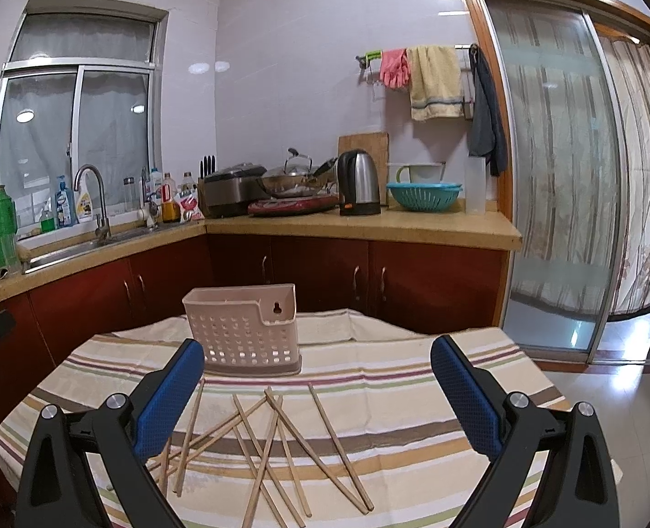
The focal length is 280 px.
Depth reading at point (216, 60)? Round it. Answer: 1.54 m.
Distance of point (216, 60) relative to point (479, 305)? Round it. Answer: 2.20 m.
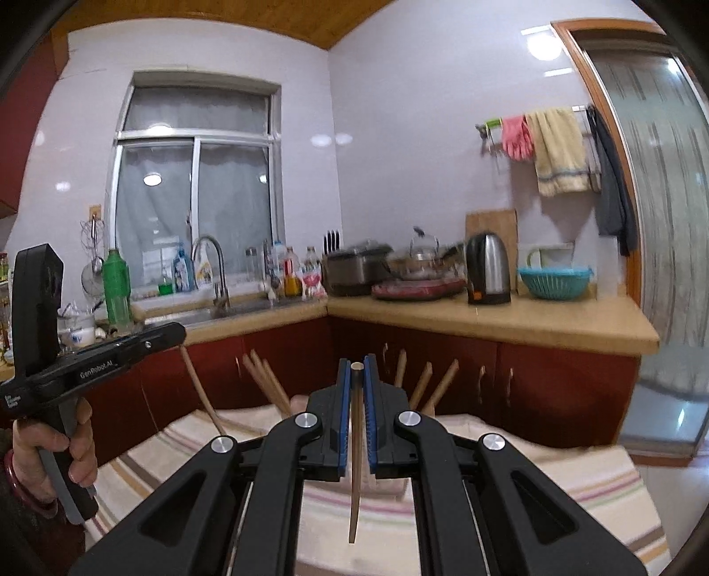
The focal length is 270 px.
Depth reading at point (499, 172)? Round it. Answer: 0.99 m.
Distance of point (377, 340) relative to point (163, 461)? Round it. Answer: 0.75 m.
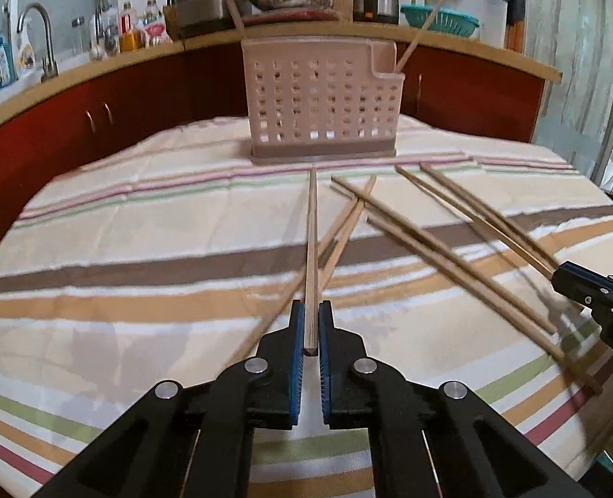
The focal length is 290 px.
Depth reading at point (410, 152)? Round it. Answer: 0.35 m.
Distance of point (471, 284) relative to point (431, 55)? Round it. Answer: 0.63 m.
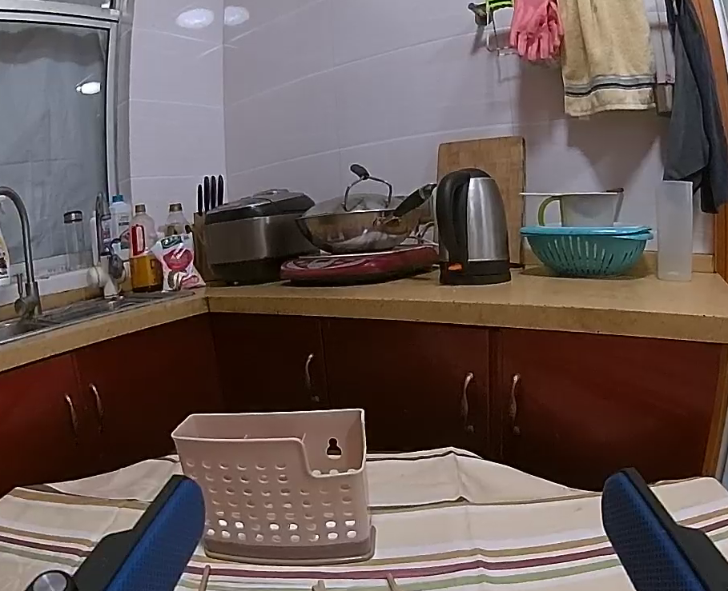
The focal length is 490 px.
Depth reading at point (259, 264)? Round it. Answer: 1.28 m.
Distance of point (341, 495) relative to point (183, 224)? Round it. Answer: 1.25 m.
